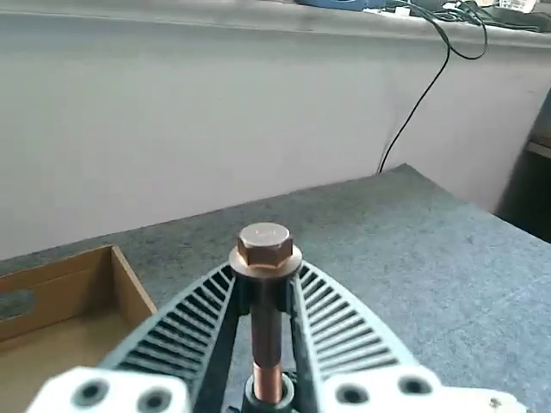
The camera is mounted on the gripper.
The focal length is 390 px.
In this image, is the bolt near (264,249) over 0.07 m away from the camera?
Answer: Yes.
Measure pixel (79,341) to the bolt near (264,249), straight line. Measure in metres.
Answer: 0.291 m.
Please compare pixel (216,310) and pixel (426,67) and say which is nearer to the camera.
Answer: Pixel (216,310).
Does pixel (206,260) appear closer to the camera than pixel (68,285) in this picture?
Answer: No.
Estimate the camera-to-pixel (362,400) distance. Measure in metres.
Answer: 0.072 m.
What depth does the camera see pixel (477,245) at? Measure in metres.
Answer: 0.536 m.
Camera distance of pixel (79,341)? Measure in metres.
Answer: 0.329 m.
